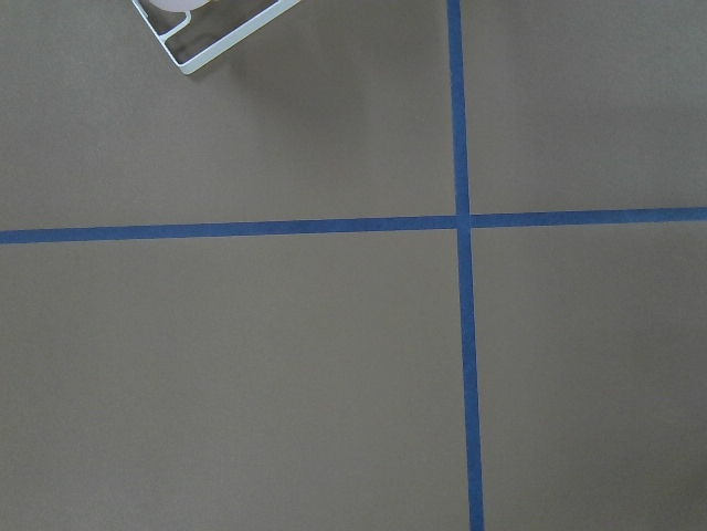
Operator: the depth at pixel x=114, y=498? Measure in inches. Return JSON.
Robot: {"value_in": 14.6}
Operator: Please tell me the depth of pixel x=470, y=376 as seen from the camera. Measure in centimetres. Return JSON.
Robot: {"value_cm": 36.9}
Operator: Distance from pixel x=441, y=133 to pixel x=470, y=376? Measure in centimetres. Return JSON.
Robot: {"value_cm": 17.9}
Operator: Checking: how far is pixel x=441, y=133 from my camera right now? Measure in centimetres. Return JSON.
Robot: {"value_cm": 38.0}
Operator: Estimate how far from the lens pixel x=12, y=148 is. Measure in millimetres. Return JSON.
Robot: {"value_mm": 389}
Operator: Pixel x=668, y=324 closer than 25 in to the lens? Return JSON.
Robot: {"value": true}
